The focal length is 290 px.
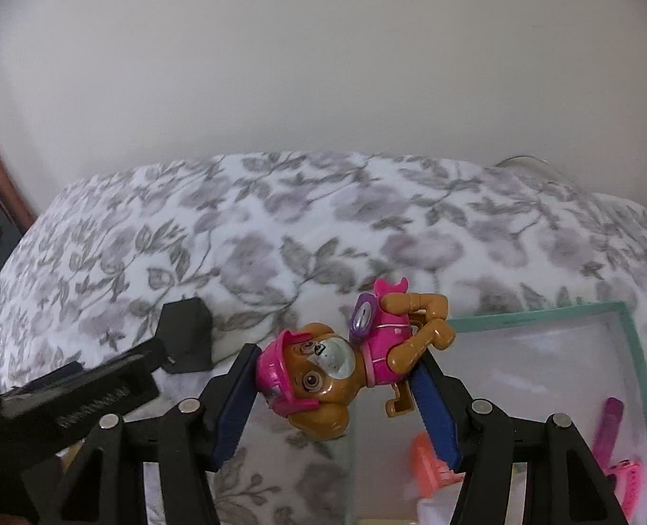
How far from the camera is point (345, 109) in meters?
0.341

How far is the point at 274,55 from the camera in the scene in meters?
0.304

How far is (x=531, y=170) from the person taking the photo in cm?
31.2

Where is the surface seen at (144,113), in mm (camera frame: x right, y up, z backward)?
(-321, 268, -400)

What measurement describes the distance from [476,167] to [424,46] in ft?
0.536

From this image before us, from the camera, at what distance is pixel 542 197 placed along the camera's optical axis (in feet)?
0.877

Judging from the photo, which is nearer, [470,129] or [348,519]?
[348,519]

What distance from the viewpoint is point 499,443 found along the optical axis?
0.053m

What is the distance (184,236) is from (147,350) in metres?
0.189

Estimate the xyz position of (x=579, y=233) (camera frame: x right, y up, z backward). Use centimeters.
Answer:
(27.9, 3.5, -22.7)

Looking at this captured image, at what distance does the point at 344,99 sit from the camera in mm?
331

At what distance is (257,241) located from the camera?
10.77 inches

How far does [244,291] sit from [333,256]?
81mm

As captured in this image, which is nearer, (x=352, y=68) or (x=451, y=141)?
(x=352, y=68)

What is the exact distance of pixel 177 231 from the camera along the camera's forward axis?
1.010ft

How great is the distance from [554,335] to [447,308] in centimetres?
14.5

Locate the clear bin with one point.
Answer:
(631,317)

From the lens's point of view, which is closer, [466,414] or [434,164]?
[466,414]
